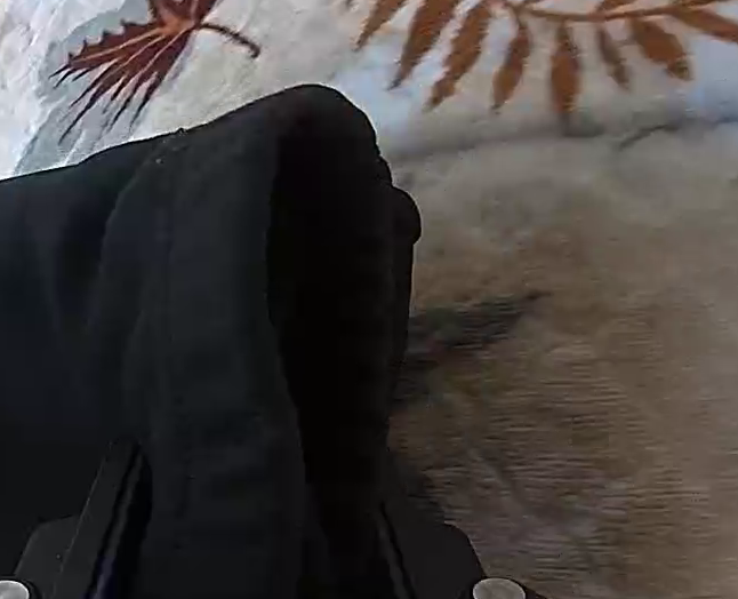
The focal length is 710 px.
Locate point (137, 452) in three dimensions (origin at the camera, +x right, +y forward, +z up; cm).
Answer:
(-3.5, 10.2, -2.4)

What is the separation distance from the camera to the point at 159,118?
25.1 cm

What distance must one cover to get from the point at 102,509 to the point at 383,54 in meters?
0.161

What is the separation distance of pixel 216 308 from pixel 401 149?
0.358 ft

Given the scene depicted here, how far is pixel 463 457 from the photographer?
0.511 feet

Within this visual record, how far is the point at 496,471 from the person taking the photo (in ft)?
0.495

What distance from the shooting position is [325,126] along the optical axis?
4.36 inches

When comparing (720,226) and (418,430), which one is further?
(418,430)

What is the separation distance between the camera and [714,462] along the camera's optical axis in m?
0.128

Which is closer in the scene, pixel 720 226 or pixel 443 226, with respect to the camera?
pixel 720 226

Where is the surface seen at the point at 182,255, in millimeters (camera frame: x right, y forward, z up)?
(-27, 100, 6)

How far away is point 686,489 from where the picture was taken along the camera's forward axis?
0.129 m

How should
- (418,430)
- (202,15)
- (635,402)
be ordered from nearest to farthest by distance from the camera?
(635,402) → (418,430) → (202,15)

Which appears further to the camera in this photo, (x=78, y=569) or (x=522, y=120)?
(x=522, y=120)

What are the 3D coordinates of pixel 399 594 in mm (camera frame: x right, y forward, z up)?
(5, 85, -38)

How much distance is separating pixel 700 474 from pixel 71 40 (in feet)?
1.087

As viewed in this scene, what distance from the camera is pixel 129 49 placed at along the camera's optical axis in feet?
0.922

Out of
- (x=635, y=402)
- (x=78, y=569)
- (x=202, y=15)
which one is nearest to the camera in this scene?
(x=78, y=569)

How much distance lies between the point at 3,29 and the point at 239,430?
37.7cm

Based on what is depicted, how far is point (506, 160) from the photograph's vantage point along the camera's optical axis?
0.174m

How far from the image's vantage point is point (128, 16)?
29.2 cm

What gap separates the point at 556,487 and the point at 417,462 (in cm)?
3.4

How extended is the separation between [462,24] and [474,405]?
0.361 ft
